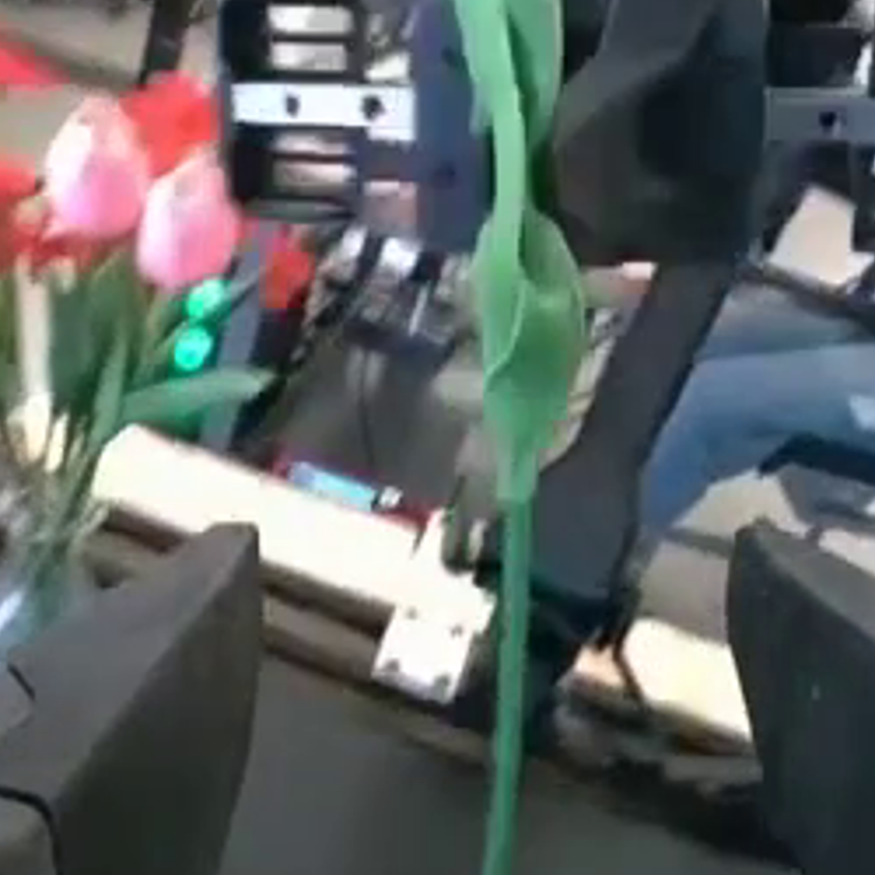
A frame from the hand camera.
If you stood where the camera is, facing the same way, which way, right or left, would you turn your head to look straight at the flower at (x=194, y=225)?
left
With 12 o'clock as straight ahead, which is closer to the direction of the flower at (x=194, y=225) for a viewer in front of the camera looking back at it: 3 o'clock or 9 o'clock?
3 o'clock
